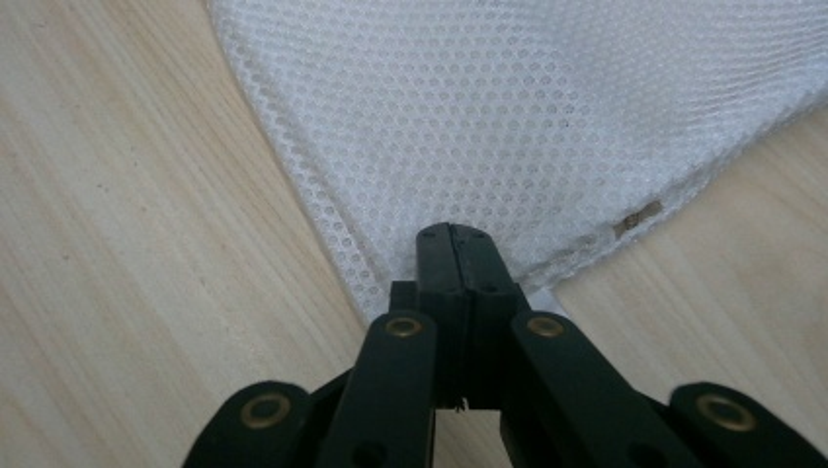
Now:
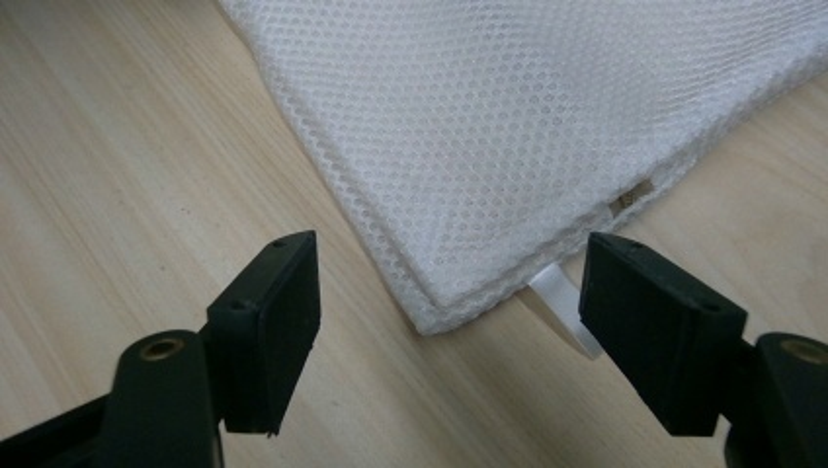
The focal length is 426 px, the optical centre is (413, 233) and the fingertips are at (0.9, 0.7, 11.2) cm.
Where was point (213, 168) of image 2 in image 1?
[144, 138]
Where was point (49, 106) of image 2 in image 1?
out of view
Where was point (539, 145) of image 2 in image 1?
[541, 149]
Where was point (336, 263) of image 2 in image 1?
[289, 268]
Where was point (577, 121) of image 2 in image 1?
[586, 126]
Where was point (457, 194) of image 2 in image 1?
[443, 198]
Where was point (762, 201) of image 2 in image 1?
[771, 233]
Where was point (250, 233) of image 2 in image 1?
[185, 222]
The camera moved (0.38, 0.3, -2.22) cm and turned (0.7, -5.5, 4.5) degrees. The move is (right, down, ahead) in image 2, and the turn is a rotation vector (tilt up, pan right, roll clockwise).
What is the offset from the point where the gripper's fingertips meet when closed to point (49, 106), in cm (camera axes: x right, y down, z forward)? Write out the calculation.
Match in image 1: out of view, so can't triangulate
Depth ≈ 16.5 cm
Right of the camera = (x - centre x) * depth / focal length = (49 - 413) * 16.5 / 426 = -14.1 cm
Down from the camera = (y - centre y) * depth / focal length = (106 - 233) * 16.5 / 426 = -4.9 cm
From the fingertips = (right, down, depth) - fingertips = (-14.1, -4.9, 16.5) - (0.9, 0.7, 11.2) = (-15.0, -5.6, 5.3) cm
Between the fingers? no
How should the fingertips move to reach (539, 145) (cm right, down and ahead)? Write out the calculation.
Match in image 1: (541, 149)
Lens distortion: small
Corrected for the turn = (541, 149) rotated by (-0.7, 5.5, -4.5) degrees = (579, 140)
Shift in x = 579 - 539 = 40 px
Pixels from centre = 579 - 413 = 166 px
Depth = (focal length * move right - pixels from centre * move ahead) / shift = (426 * 0.38 - 166 * (-2.22)) / 40 = (161.88 - (-368.52)) / 40 = 530.4 / 40 = 13.3 cm
Right of the camera = (x - centre x) * depth / focal length = (539 - 413) * 13.3 / 426 = 3.9 cm
Down from the camera = (y - centre y) * depth / focal length = (145 - 233) * 13.3 / 426 = -2.7 cm
From the fingertips = (right, down, depth) - fingertips = (3.9, -2.7, 13.3) - (0.9, 0.7, 11.2) = (3.0, -3.4, 2.1) cm
Between the fingers? no
